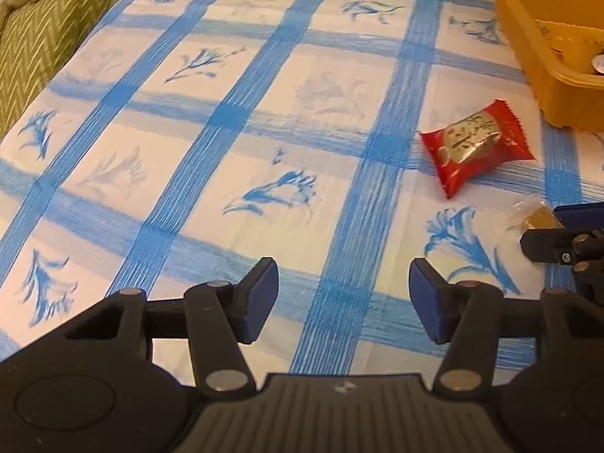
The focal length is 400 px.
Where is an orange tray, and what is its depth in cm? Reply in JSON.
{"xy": [552, 7], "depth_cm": 35.1}
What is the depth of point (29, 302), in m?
0.19
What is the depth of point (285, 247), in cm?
21.8
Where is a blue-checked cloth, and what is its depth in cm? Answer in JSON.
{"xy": [243, 111], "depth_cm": 28.6}
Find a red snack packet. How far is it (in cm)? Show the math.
Location: (475, 145)
Opposite edges: (464, 118), (488, 170)
Apparent span = sqrt((488 - 464)^2 + (170 - 118)^2) = 57 px
Real span: about 3.4 cm
Distance from the camera = focal length * real span / apparent span = 400 * 3.4 / 57 = 23.9 cm
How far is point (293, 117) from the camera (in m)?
0.28
